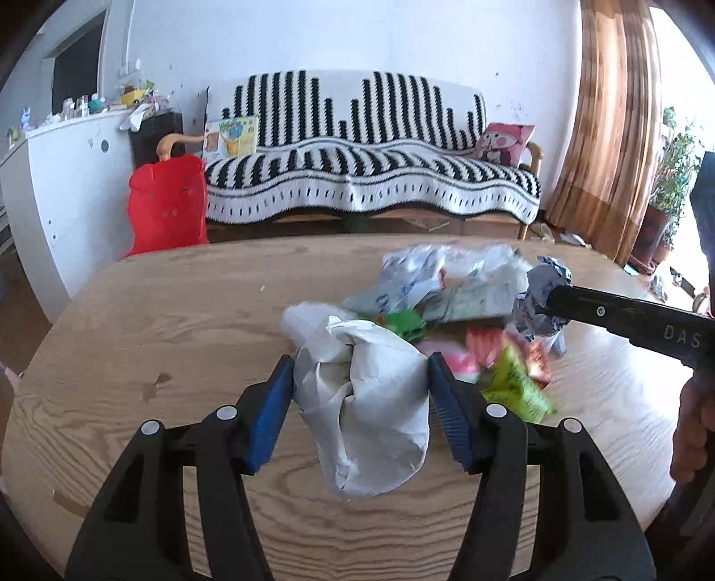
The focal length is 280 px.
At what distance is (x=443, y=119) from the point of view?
124.2 centimetres

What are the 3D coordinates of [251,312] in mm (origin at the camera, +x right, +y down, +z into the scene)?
(-121, 24, 291)

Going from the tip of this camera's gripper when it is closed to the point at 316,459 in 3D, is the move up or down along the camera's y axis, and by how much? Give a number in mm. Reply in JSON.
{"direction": "down", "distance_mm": 86}

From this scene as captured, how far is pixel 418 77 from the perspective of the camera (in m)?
1.151

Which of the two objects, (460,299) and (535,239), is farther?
(535,239)

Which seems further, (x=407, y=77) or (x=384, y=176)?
(x=407, y=77)

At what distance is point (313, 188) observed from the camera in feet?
2.825

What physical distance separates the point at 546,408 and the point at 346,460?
0.573 ft

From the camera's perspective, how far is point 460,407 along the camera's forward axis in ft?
0.247

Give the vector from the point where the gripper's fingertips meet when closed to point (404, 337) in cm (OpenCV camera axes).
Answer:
(4.1, 0.8, 11.3)

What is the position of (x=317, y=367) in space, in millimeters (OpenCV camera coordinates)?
(-15, 28, 95)

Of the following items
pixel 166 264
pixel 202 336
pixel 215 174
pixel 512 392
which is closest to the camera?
pixel 512 392

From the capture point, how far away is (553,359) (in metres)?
0.243

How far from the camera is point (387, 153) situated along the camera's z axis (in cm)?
97.3

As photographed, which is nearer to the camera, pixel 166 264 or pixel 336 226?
pixel 166 264

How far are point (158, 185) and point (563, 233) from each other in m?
2.591

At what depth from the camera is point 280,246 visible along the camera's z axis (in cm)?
41.1

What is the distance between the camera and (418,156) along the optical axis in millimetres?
981

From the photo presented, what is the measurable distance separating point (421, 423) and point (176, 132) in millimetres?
1675

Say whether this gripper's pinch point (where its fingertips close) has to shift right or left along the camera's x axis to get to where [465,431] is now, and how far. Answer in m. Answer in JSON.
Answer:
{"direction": "right", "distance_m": 0.031}

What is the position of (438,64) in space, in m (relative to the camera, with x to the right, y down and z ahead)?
(0.469, -1.339, 1.159)

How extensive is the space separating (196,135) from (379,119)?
1.070 meters

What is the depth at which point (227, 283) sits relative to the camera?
13.07 inches

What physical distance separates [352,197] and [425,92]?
35.97 inches

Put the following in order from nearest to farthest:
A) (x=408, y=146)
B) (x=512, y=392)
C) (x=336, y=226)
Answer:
(x=512, y=392) → (x=336, y=226) → (x=408, y=146)

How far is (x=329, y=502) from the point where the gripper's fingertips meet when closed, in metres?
0.108

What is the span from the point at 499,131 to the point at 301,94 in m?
0.999
